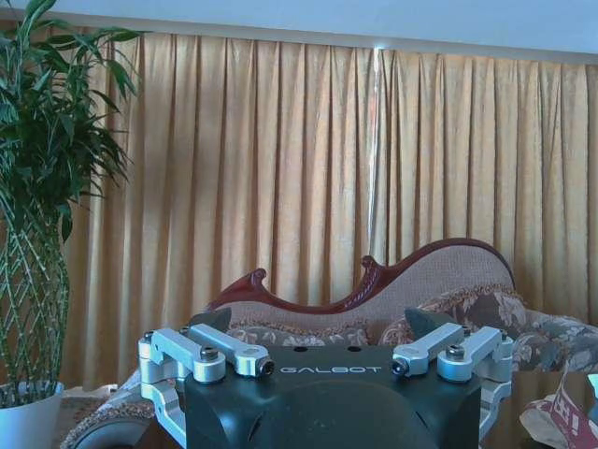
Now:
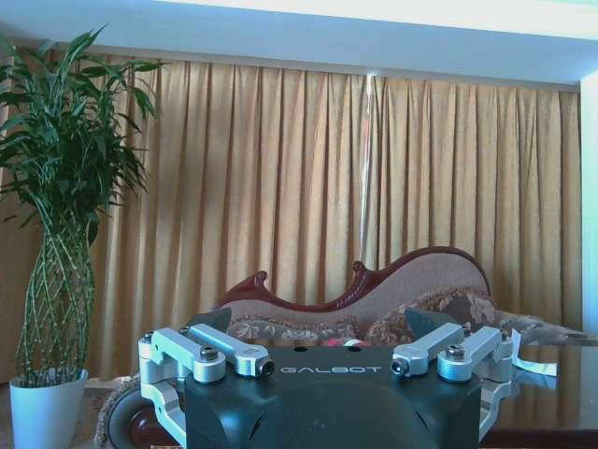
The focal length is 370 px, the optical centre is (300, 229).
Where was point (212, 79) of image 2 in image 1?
[202, 53]
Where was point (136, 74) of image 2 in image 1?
[116, 47]
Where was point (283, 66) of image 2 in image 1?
[281, 39]
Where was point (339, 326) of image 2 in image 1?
[349, 331]
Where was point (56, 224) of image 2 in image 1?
[20, 218]
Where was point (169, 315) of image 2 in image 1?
[159, 318]
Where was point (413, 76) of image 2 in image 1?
[425, 48]
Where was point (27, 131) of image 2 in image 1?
out of view
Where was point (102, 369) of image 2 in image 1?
[85, 376]
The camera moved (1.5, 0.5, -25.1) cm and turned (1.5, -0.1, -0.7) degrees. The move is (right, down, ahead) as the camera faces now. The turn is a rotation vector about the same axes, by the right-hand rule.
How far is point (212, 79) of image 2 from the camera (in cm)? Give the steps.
Match in image 1: (202, 53)
Lens distortion: small
With the camera's turn undone = (202, 53) rotated by (-1.5, 0.1, 0.7) degrees = (206, 64)
Parallax in y = 64 - 79 = -15 px
Pixels from centre = 64 - 229 = -165 px
Depth = (focal length * move down - pixels from centre * move ahead) / parallax = (370 * 0.5 - (-165) * (-25.1)) / (-15) = (185 - 4141.5) / (-15) = -3956.5 / (-15) = 263.8 cm
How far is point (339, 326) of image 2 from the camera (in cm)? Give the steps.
Match in image 1: (349, 331)
Lens distortion: small
With the camera's turn undone = (349, 331) rotated by (-1.5, 0.1, 0.7) degrees = (349, 342)
Parallax in y = 342 - 326 = 16 px
Pixels from centre = 342 - 229 = 113 px
Depth = (focal length * move down - pixels from centre * move ahead) / parallax = (370 * 0.5 - 113 * (-25.1)) / 16 = (185 - (-2836.3)) / 16 = 3021.3 / 16 = 188.8 cm
